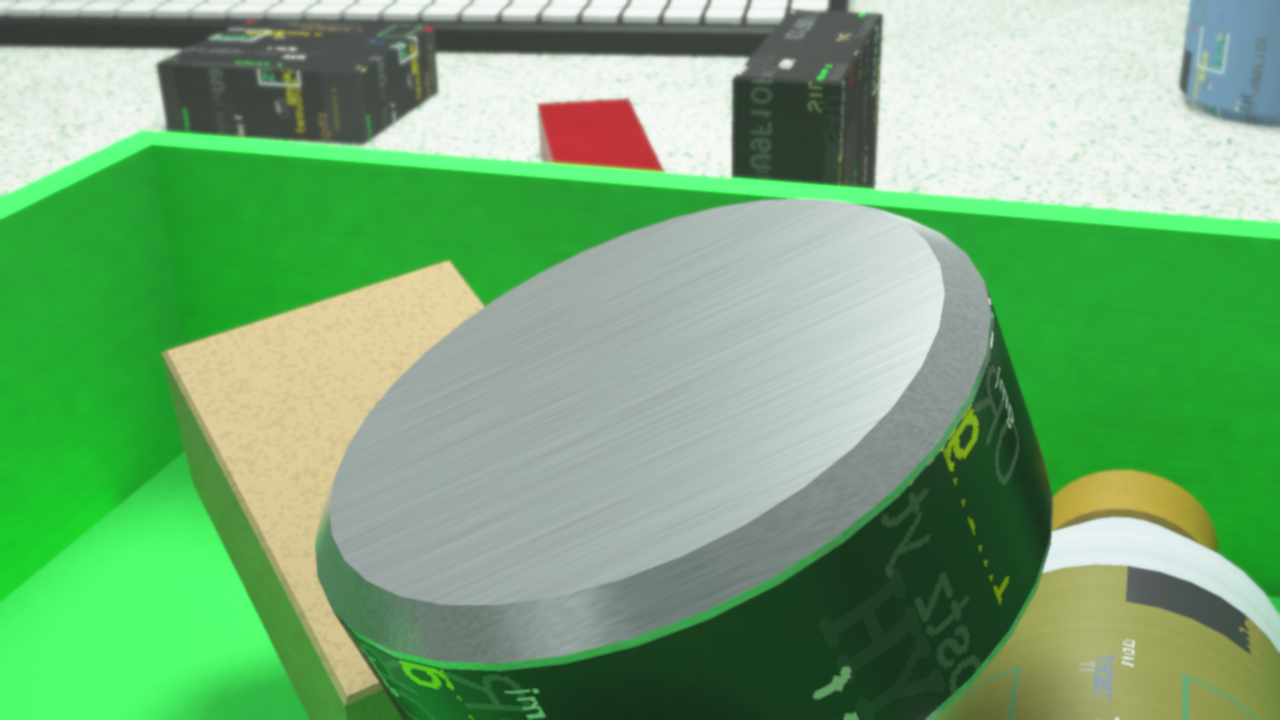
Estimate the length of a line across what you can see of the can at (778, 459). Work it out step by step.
Physical size ≈ 8.4 cm
Edge pixels: (342, 459), (1043, 459)
Size in the image = 1043 - 342 = 701 px
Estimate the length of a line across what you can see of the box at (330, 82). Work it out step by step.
Physical size ≈ 11.2 cm
Edge pixels: (158, 76), (438, 87)
Size in the image = √((438 - 158)² + (87 - 76)²) = 280 px
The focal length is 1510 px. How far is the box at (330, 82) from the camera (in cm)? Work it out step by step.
Depth = focal length · physical size / size in the image = 1510 · 11.2 / 280 = 60.4 cm
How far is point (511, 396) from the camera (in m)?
0.184
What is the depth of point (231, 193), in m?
0.324
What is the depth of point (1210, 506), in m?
0.284
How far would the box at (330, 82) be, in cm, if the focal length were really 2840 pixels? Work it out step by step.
Depth = focal length · physical size / size in the image = 2840 · 11.2 / 280 = 113.6 cm
